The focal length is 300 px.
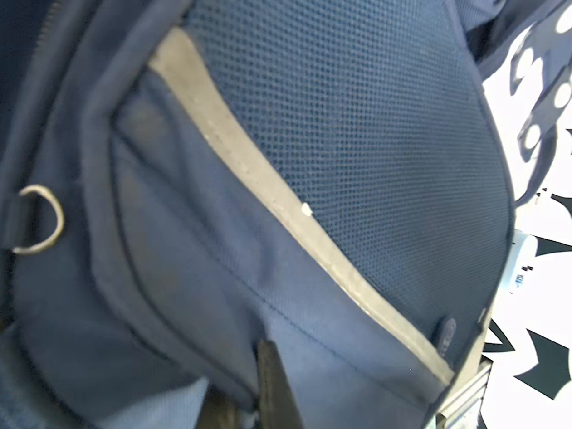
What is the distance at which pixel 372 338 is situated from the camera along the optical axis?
0.431 ft

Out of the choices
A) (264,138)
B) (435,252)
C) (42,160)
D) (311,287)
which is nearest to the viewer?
(42,160)

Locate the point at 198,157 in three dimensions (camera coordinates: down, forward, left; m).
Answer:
(-0.012, 0.063, 0.019)

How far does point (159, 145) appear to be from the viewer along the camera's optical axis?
58 millimetres

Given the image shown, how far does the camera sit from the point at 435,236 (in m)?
0.155

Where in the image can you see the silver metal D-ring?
(42, 220)

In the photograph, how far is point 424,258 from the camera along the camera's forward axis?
6.01 inches

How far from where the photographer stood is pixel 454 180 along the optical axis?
0.519 feet

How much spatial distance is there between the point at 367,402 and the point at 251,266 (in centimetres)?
9.4

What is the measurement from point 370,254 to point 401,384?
7.4 cm

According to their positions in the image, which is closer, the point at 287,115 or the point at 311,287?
the point at 287,115

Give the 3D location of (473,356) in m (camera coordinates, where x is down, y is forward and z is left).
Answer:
(0.236, 0.628, -0.331)

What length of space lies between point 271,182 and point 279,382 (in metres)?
0.045

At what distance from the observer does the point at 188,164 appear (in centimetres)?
6.2

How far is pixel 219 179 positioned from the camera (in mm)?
68

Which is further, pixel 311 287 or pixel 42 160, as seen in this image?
pixel 311 287

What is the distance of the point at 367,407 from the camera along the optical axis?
142 mm

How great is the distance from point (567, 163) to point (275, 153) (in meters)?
0.723
